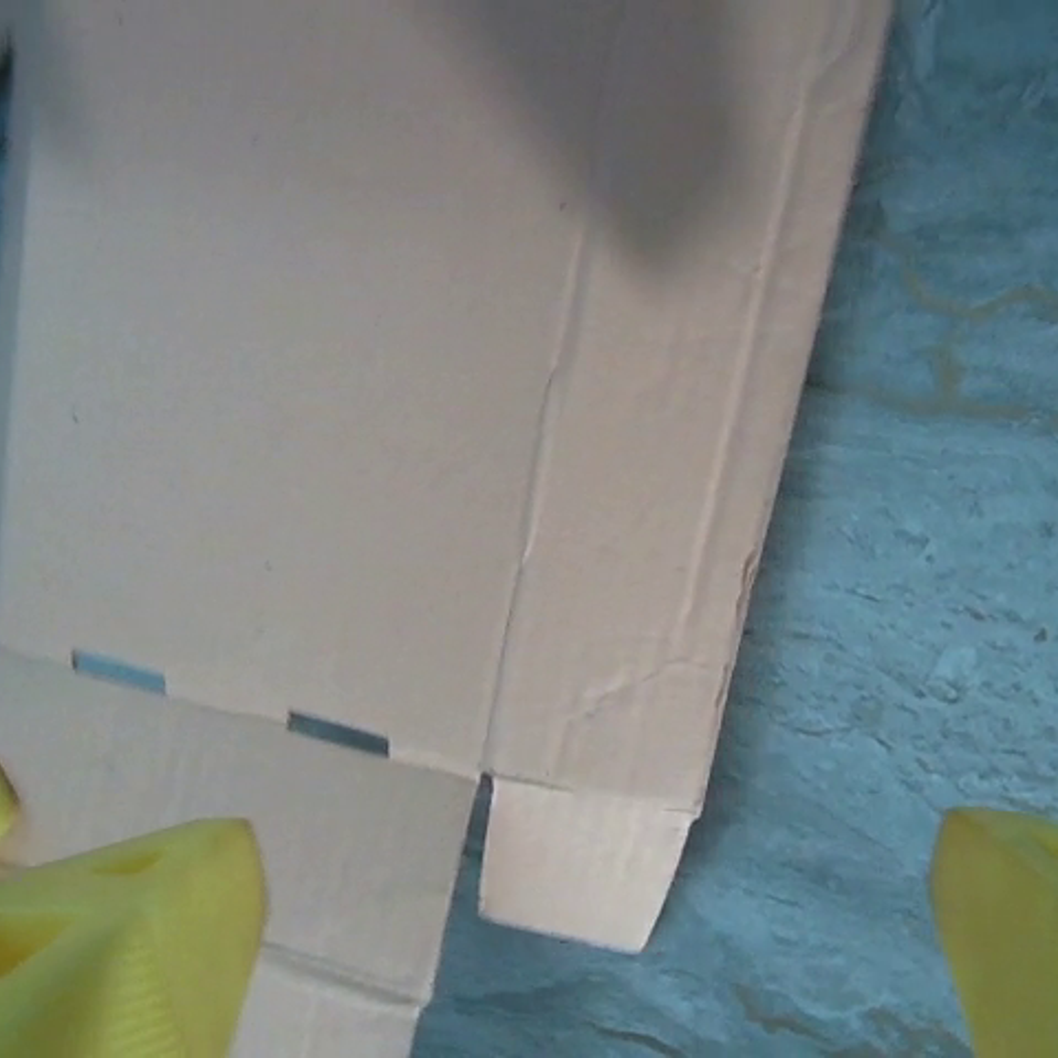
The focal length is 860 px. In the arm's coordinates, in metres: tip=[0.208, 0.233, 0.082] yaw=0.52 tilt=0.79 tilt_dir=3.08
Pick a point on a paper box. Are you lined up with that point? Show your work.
Paper box: at (406, 309)
Going straight down, the gripper lands at: (851, 724)
Gap right in the picture: about -0.054 m
Gap up in the picture: about 0.069 m
Picture right, in the arm's axes = (cos(yaw), sin(yaw)) = (cos(0.52), sin(0.52)) = (0.868, 0.497)
Picture up, in the arm's axes = (-sin(yaw), cos(yaw)) = (-0.497, 0.868)
Move = gap right * picture right + gap up * picture up = -0.054 * (0.868, 0.497) + 0.069 * (-0.497, 0.868) = (-0.081, 0.033) m
New position = tip + move = (0.208, 0.233) + (-0.081, 0.033) = (0.127, 0.266) m
Length of the move = sqrt((-0.081)^2 + 0.033^2) = 0.087 m
Lined up (within 0.02 m)? 0.087 >= 0.02, so no
